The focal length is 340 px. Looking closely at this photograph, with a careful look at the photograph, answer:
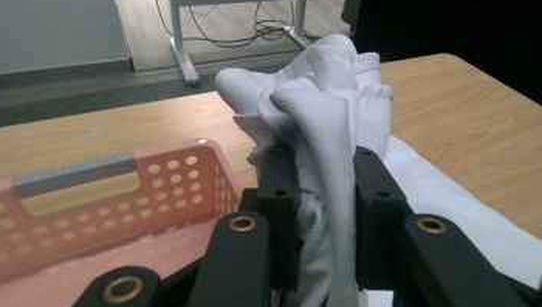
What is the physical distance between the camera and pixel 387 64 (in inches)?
23.32

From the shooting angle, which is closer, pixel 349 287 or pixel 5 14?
pixel 349 287

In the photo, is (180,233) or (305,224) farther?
(180,233)

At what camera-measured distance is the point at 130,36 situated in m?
2.051

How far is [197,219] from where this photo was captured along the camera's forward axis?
32.2cm

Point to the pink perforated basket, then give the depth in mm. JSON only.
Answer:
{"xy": [76, 214], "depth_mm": 271}

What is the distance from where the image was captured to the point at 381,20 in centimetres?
144.6

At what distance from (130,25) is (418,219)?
7.967 feet

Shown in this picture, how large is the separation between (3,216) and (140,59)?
1770 millimetres

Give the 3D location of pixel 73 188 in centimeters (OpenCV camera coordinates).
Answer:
(-19.8, 3.5, 34.8)

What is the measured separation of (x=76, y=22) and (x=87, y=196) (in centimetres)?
147.0

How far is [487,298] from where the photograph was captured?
0.162 feet

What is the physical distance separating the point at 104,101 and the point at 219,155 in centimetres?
147.6

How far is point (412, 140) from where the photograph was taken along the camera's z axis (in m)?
0.433

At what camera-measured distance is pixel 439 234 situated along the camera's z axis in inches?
2.59

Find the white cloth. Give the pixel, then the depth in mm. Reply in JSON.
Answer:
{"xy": [324, 197], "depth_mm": 87}

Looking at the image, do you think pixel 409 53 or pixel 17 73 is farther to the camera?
pixel 17 73

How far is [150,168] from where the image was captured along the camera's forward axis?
10.80 inches

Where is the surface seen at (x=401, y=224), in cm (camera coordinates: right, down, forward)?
(2.9, 1.6, 7.3)
